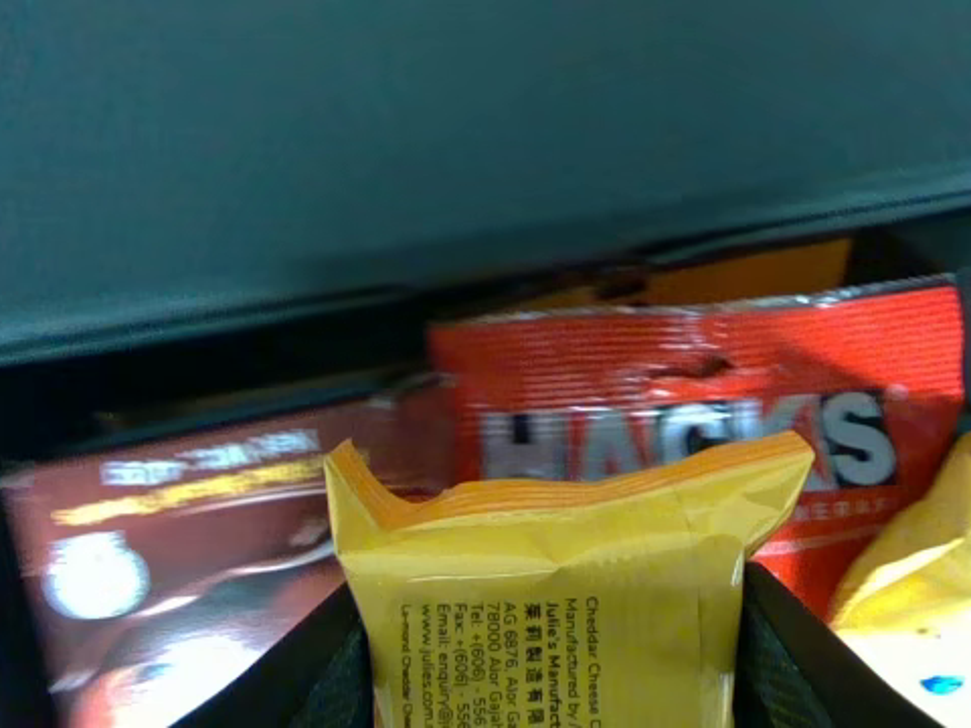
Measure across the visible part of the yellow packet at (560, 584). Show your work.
True size ≈ 4.2 cm
Opposite edges: (353, 589), (742, 580)
Size in the image = √((742 - 353)² + (589 - 580)²) = 389 px
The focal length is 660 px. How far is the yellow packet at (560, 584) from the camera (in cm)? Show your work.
Distance = focal length × true size / size in the image = 660 × 4.2 / 389 = 7.1 cm
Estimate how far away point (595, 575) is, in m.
0.069
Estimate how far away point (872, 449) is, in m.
0.139
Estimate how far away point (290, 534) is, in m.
0.105
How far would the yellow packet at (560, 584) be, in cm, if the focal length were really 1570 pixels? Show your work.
Distance = focal length × true size / size in the image = 1570 × 4.2 / 389 = 17.0 cm
